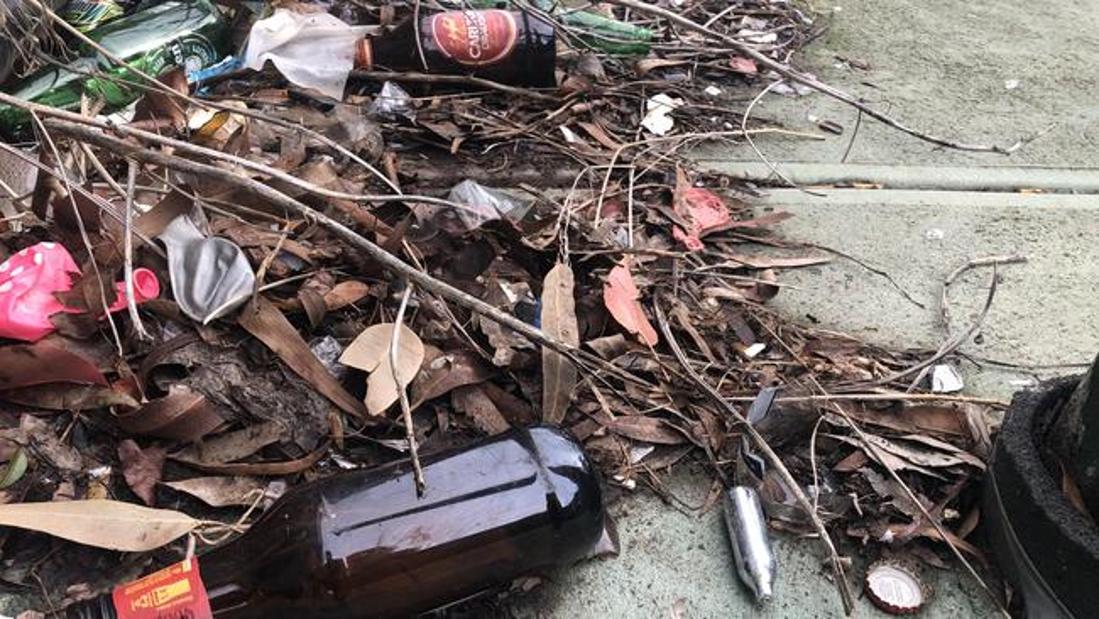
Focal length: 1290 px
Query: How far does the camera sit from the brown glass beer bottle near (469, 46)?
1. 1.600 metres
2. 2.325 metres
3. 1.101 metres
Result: 3.
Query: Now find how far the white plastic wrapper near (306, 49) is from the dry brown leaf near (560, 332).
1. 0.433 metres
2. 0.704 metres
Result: 1.
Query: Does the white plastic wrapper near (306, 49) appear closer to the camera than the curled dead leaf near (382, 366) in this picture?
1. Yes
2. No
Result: 2.
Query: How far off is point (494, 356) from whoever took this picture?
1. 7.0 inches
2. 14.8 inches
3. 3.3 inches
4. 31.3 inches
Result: 4.
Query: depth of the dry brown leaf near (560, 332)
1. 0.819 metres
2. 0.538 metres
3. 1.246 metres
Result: 1.
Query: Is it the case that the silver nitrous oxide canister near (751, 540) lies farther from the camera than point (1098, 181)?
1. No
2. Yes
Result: 1.
